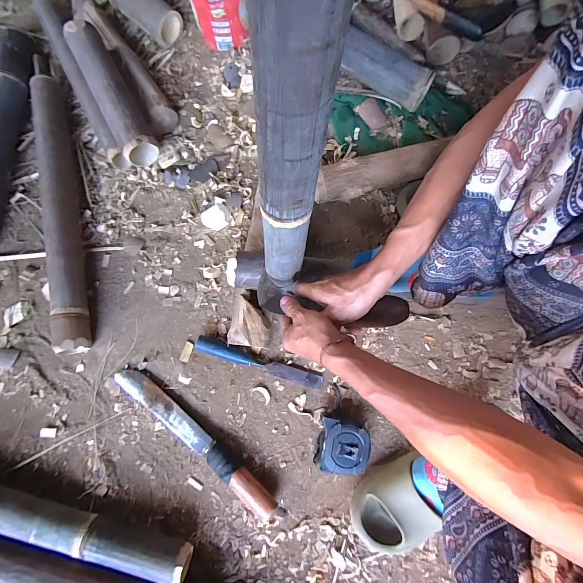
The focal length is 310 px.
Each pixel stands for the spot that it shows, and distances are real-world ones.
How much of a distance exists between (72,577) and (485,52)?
4.102 ft

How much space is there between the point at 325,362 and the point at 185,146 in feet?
1.829

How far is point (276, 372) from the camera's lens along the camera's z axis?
53.1 centimetres

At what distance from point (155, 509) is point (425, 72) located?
35.78 inches

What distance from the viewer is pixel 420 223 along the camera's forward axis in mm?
342

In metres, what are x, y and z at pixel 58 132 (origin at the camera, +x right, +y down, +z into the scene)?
(-0.484, -0.330, 0.634)

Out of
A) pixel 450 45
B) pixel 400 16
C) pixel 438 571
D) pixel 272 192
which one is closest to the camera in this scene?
pixel 272 192

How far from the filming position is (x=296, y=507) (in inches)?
19.32

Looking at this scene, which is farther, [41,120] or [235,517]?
[41,120]

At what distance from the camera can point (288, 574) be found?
0.474 meters

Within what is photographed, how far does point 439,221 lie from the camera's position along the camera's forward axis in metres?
0.337

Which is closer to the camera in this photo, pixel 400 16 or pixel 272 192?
pixel 272 192

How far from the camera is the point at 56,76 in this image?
725mm

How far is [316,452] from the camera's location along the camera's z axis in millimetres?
501

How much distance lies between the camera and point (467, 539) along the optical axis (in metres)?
0.358

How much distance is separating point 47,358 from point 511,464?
706 mm

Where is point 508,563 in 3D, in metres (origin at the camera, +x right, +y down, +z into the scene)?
(0.226, 0.283, 0.318)

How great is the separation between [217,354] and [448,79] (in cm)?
77.1

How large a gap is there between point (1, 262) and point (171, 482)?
55.0 centimetres

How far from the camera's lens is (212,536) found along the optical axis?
1.595 ft

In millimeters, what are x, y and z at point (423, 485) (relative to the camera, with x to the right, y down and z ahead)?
(190, 278, 438)

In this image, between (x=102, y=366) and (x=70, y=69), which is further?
(x=70, y=69)

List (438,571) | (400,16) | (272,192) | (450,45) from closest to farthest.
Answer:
1. (272,192)
2. (438,571)
3. (400,16)
4. (450,45)
